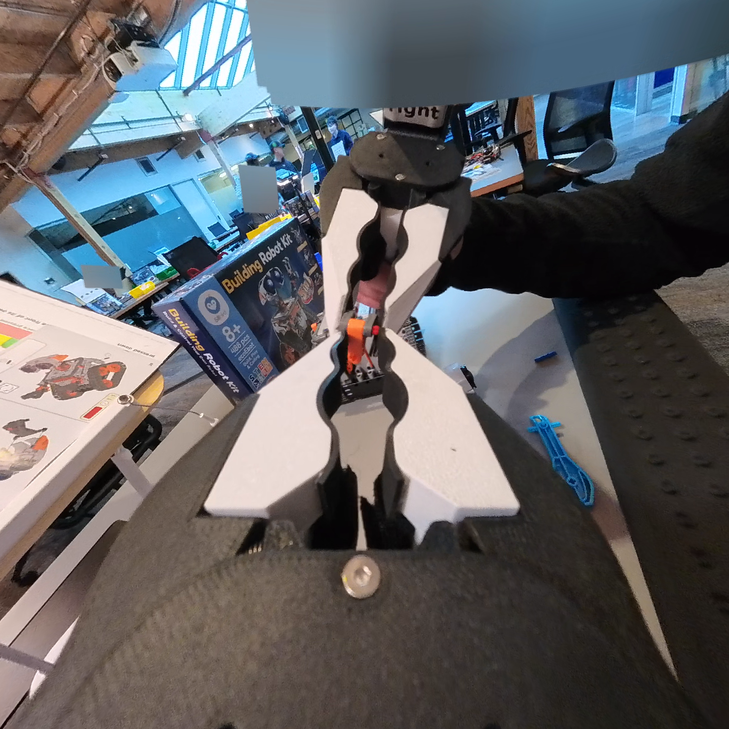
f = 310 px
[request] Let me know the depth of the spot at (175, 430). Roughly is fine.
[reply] about 60 centimeters
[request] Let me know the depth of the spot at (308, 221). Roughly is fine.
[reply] about 312 centimeters
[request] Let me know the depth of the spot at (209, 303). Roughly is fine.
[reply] about 39 centimeters
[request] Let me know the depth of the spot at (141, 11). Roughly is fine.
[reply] about 342 centimeters
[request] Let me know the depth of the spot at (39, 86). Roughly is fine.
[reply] about 416 centimeters
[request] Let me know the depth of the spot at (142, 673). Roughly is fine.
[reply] about 4 centimeters
